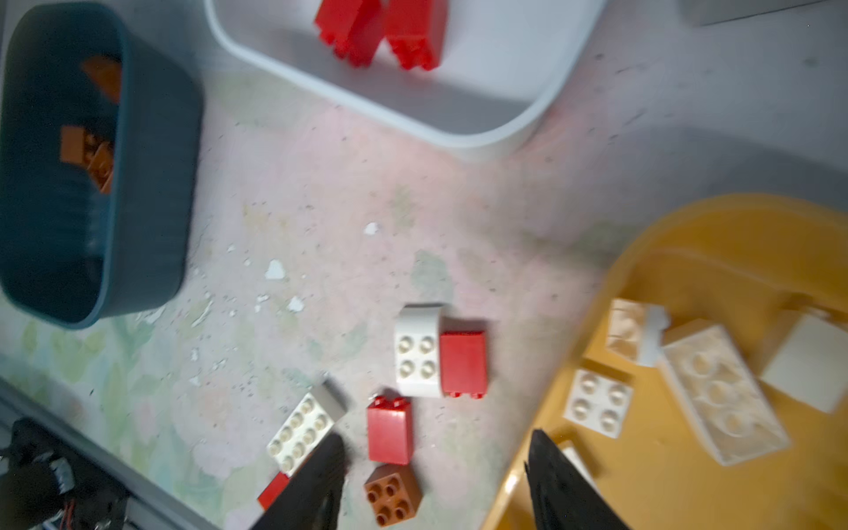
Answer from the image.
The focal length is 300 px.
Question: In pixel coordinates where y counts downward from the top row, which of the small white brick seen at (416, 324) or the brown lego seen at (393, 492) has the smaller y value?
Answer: The small white brick.

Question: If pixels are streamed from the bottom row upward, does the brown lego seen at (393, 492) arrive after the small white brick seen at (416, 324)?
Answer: No.

